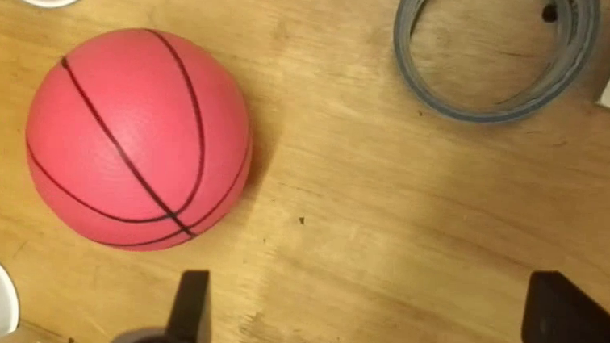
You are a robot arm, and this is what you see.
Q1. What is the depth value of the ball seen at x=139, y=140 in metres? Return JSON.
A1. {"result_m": 0.26}

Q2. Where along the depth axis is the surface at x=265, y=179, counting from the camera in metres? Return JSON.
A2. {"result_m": 0.37}

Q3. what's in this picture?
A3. a pinkish-red ball with black basketball-style lines sits on a wooden surface near a grey ring-shaped object, with a few white items cut off at the edges and dark gripper fingers at the bottom.

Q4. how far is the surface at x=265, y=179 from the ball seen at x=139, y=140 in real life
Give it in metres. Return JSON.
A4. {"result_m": 0.12}

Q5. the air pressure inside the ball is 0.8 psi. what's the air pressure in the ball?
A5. 0.8 psi

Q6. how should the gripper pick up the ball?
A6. center the open fingers around its widest part and squeeze gently so it doesn't roll or slip away.

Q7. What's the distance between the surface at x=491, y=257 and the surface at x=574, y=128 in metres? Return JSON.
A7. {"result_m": 0.08}

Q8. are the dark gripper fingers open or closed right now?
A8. they're open, with a wide gap between them.

